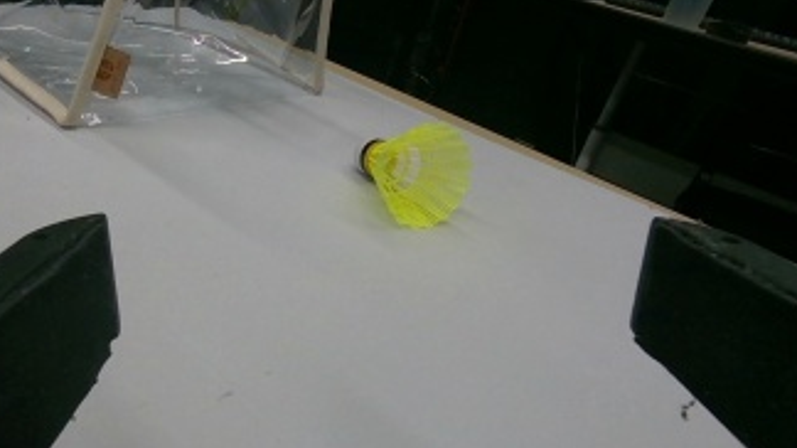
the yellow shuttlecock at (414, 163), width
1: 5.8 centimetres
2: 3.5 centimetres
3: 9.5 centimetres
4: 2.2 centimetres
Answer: 1
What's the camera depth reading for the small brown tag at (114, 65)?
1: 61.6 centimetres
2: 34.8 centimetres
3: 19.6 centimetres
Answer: 2
